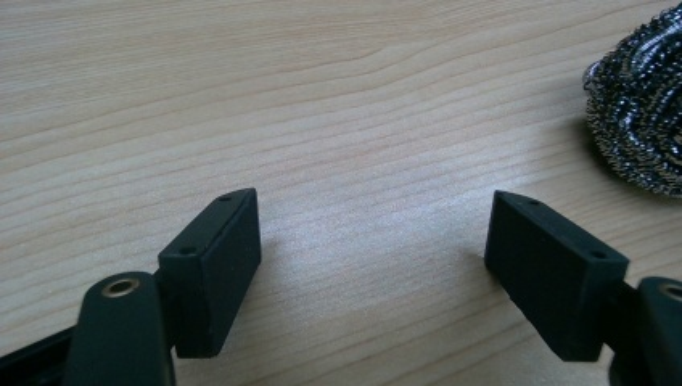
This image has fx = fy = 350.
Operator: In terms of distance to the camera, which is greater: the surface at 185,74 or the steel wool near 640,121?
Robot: the surface at 185,74
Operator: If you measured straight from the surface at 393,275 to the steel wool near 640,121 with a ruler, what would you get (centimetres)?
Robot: 8.6 centimetres
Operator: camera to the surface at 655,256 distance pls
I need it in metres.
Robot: 0.109 metres
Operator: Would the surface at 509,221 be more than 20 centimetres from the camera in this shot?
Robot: no
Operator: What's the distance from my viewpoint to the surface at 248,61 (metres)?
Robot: 0.148 metres
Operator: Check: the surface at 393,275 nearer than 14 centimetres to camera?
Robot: yes
